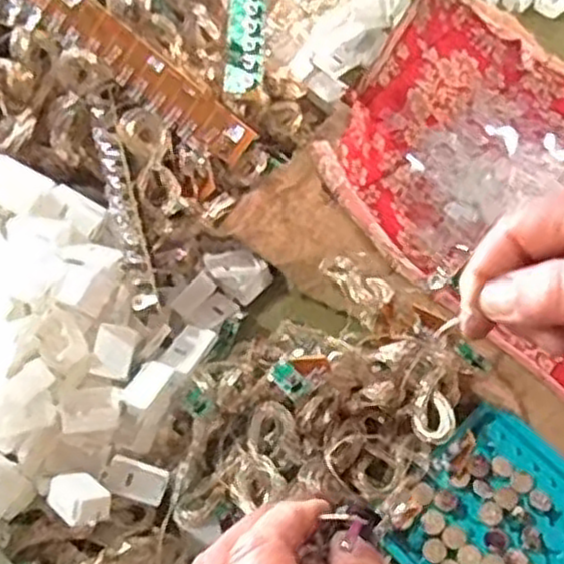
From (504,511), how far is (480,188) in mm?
184

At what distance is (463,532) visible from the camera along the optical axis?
0.35 meters

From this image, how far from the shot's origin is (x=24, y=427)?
0.34 metres

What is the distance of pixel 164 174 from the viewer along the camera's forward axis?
0.41 metres

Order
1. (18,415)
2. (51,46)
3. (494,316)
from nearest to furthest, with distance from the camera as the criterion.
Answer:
(494,316) < (18,415) < (51,46)

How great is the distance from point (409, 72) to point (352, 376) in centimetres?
21.8

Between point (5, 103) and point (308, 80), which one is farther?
point (308, 80)

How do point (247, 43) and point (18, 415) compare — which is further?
point (247, 43)

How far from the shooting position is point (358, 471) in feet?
1.21

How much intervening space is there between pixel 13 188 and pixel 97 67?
0.247ft

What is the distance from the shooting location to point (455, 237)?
0.43 m

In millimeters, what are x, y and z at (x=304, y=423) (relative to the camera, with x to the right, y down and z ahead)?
(11, 68, 366)

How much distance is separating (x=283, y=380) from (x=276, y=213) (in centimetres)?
12.2

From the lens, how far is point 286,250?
0.43 m

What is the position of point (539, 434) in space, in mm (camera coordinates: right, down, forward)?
(129, 76, 370)

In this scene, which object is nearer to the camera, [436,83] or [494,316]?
[494,316]

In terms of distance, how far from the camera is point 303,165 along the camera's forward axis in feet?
1.43

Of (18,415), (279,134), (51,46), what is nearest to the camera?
(18,415)

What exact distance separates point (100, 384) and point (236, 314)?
8.7 centimetres

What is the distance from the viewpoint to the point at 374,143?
1.534ft

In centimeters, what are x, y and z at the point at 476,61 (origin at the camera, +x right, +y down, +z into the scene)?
(12.2, -13.7, 48.4)

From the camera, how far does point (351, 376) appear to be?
0.37m

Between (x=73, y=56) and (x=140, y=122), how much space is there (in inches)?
1.68
